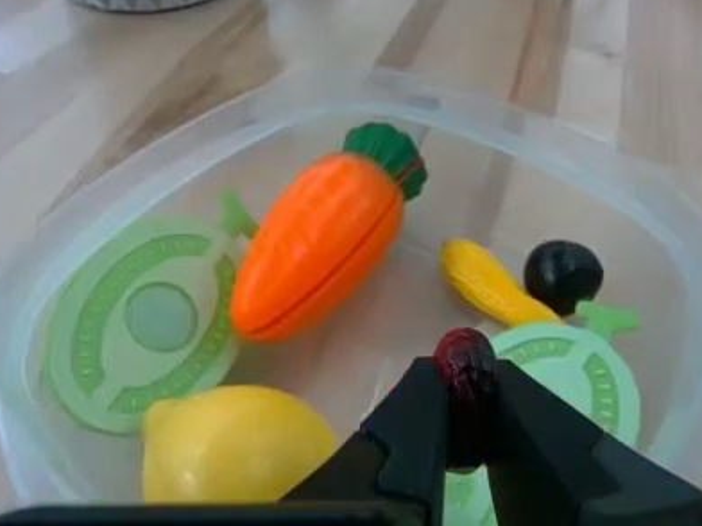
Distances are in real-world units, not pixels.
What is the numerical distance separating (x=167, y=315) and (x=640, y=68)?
322 millimetres

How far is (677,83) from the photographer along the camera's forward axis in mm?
341

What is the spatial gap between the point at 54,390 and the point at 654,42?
1.315ft

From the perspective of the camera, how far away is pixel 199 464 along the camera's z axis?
146mm

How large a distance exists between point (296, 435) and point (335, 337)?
0.060m

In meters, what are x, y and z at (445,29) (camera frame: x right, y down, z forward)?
(0.064, -0.157, 0.390)

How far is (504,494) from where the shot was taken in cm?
8.6

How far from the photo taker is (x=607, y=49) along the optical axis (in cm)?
36.9

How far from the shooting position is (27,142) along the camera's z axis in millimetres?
326

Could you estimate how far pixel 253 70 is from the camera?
1.186ft

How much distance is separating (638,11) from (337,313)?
1.155 feet

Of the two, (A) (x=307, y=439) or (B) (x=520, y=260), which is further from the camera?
(B) (x=520, y=260)

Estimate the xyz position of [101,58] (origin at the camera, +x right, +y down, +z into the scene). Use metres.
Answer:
(-0.155, -0.128, 0.383)

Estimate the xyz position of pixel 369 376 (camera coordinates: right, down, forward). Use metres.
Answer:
(0.007, 0.039, 0.197)

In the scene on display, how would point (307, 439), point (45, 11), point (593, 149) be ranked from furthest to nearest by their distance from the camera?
point (45, 11)
point (593, 149)
point (307, 439)

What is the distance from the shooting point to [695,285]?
0.729 ft

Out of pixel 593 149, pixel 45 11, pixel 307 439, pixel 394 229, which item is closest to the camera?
pixel 307 439

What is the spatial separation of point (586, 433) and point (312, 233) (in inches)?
5.16

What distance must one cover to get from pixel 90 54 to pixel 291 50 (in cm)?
12.8

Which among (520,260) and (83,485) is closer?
(83,485)

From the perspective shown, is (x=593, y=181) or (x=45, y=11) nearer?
(x=593, y=181)

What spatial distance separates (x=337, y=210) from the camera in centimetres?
19.6

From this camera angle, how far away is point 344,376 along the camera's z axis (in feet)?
0.645
